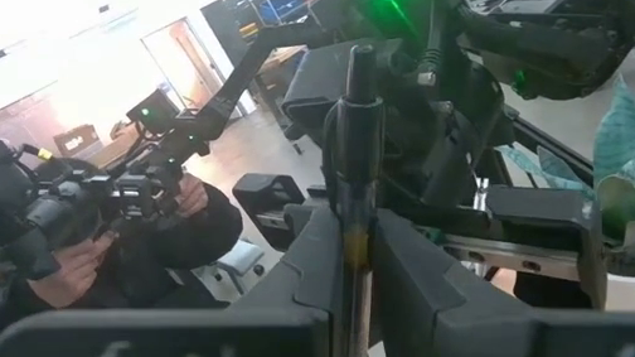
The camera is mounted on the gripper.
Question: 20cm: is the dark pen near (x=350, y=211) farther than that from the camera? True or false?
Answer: False

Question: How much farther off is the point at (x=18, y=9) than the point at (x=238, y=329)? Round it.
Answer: 374cm

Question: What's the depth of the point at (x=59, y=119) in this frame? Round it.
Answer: 410cm

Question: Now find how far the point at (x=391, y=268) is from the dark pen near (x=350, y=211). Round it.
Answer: 2cm

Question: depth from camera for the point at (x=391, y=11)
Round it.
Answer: 20cm

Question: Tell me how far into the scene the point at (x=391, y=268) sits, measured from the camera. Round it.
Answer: 8cm

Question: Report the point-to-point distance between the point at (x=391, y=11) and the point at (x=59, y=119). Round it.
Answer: 476cm

